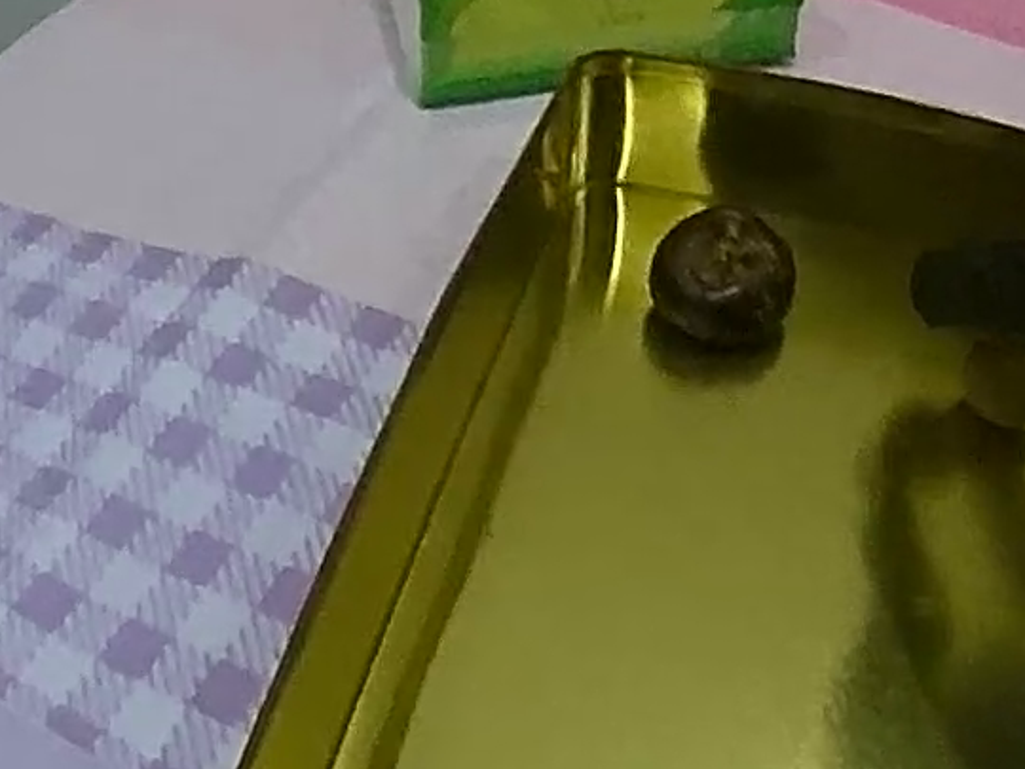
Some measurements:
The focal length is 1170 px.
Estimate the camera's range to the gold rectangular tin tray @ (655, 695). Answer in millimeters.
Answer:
239 mm.
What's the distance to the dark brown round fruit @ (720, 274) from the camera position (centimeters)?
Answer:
28.7 cm.
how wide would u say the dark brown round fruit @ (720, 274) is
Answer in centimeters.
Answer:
3.6 cm.
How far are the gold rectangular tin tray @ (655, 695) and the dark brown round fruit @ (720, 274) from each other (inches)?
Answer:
4.4 in.
